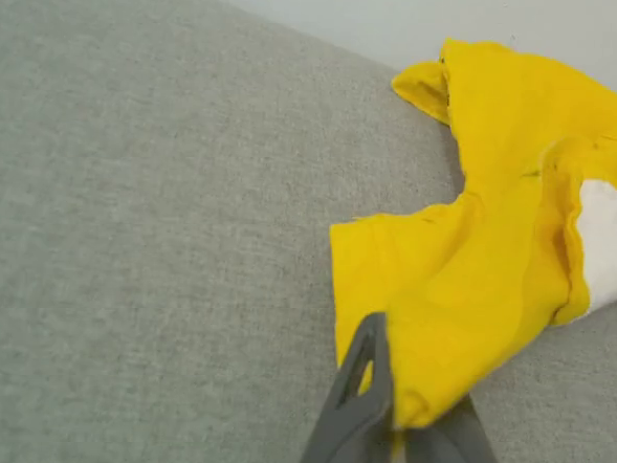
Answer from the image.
depth of point (320, 108): 243 mm
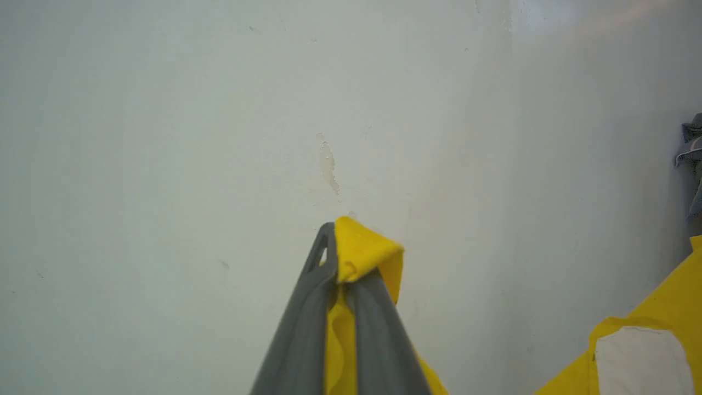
depth of the pale wall at (219, 137): 313 mm
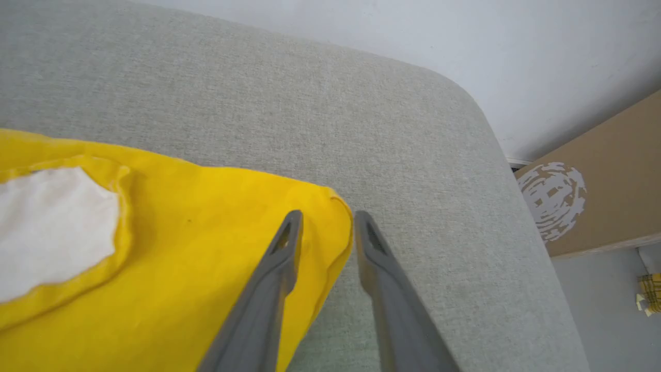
depth of point (557, 57): 429 mm
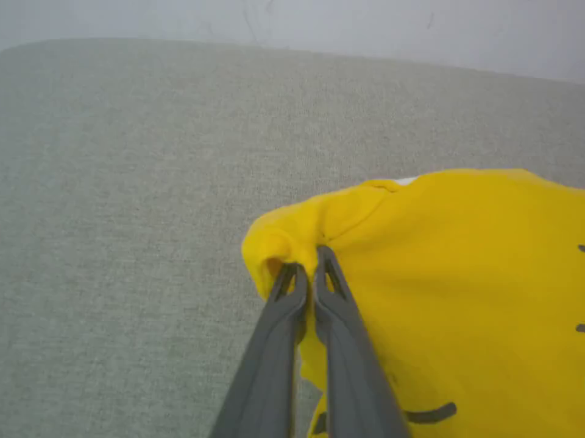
depth of the garment at (481, 286): 125 mm
